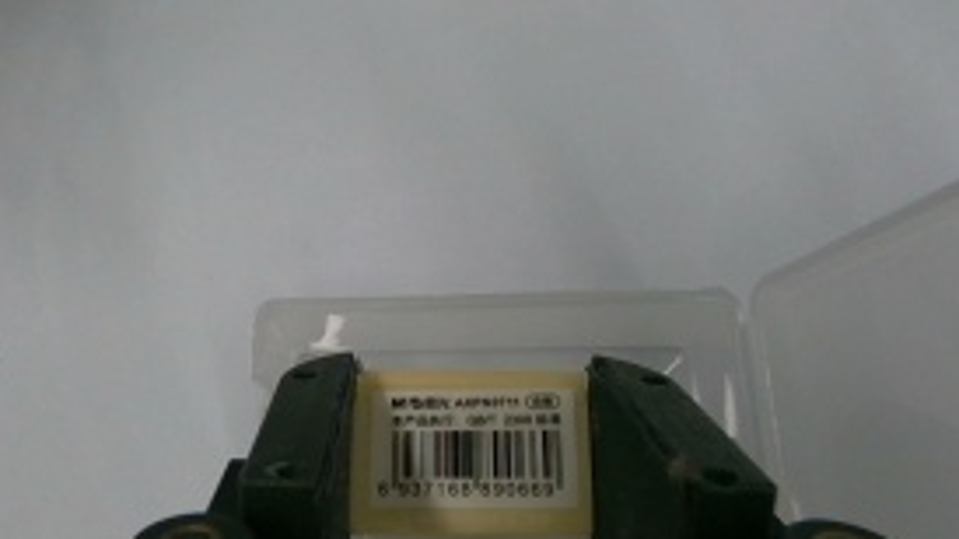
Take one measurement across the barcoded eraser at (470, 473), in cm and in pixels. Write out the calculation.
Physical span: about 1.9 cm
Opposite edges: (470, 372), (470, 537)
Apparent span = 537 - 372 = 165 px
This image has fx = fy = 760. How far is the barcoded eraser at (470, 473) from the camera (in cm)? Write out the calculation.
Depth = focal length * physical span / apparent span = 760 * 1.9 / 165 = 8.8 cm
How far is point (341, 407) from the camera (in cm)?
8.6
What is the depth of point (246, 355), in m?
0.135
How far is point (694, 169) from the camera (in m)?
0.141
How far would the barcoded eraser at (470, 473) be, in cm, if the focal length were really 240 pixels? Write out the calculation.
Depth = focal length * physical span / apparent span = 240 * 1.9 / 165 = 2.8 cm
